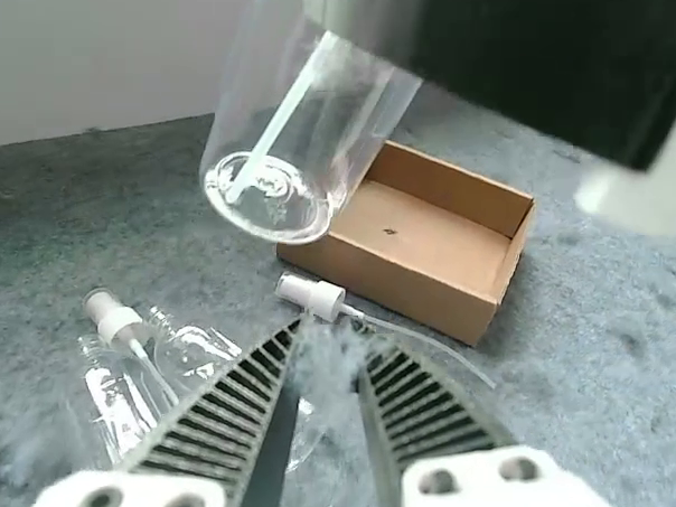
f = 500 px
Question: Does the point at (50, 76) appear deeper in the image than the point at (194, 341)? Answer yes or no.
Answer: yes

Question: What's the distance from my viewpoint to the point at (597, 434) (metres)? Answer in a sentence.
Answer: The picture puts the point at (597, 434) at a depth of 0.306 meters.

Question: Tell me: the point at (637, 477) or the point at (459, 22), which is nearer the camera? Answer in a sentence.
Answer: In the depth comparison of the point at (637, 477) and the point at (459, 22), the closer one is the point at (459, 22).

